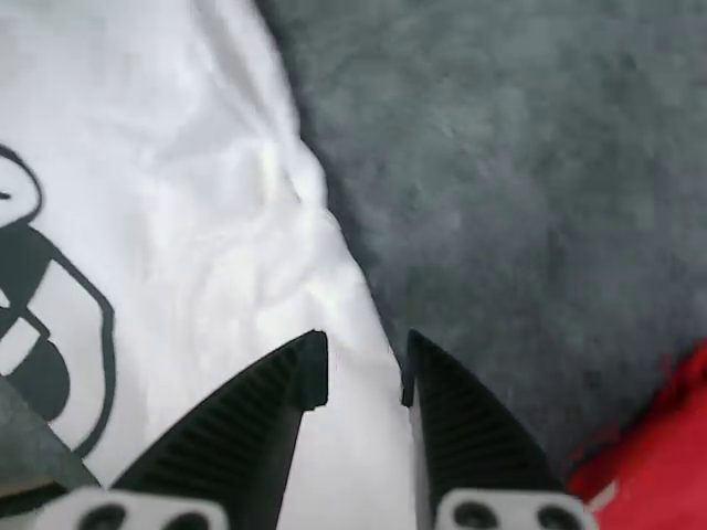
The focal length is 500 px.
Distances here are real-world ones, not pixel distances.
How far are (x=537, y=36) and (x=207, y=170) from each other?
12.3 centimetres

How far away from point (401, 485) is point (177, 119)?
6.68 inches

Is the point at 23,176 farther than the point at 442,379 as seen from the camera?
Yes

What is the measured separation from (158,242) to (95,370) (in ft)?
0.178

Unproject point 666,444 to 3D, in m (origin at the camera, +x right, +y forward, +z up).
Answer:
(0.121, 0.199, -0.071)

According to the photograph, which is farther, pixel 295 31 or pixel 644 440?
pixel 644 440

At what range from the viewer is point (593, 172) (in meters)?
0.191

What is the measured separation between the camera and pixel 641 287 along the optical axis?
0.208 meters

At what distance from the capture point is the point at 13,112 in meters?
0.155

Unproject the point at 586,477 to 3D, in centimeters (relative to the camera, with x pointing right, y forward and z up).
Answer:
(9.7, 21.9, -9.3)

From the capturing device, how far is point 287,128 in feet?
0.550

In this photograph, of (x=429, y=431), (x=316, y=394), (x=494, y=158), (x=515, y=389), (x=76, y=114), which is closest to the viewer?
(x=429, y=431)

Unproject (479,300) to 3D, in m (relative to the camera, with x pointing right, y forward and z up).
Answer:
(0.046, 0.199, -0.014)

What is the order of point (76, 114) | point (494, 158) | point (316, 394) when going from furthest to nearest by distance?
point (494, 158), point (76, 114), point (316, 394)

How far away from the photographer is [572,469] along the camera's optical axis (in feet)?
0.749

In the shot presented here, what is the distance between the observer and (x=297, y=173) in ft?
0.569

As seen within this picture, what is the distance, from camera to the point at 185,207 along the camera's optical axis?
0.171 metres

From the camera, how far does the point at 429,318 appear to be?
0.197m

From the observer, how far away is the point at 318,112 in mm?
170

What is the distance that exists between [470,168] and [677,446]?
140mm

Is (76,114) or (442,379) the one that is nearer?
(442,379)

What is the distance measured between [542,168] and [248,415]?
5.64 inches

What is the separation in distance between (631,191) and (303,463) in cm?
17.0
